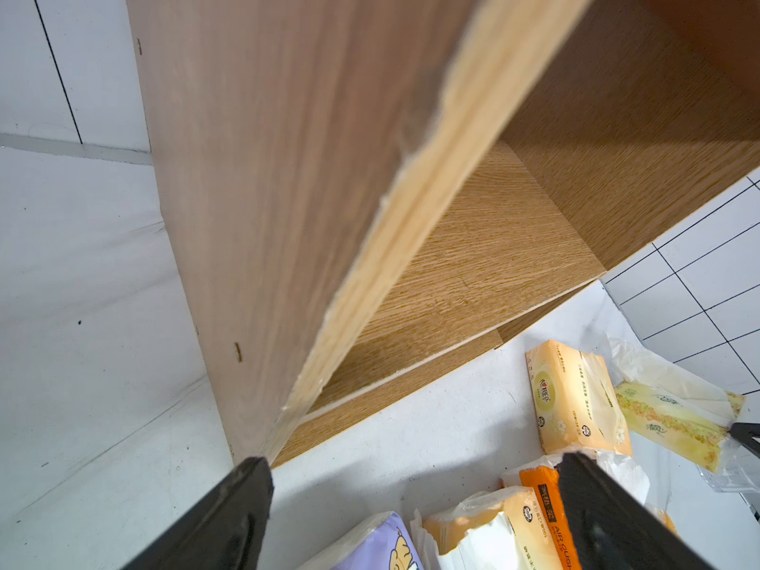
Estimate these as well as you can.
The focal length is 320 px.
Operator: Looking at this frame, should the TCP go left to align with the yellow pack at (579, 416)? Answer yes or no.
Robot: no
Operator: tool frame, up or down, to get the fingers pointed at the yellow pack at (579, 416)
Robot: down
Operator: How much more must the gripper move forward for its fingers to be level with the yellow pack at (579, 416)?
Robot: 7.4 in
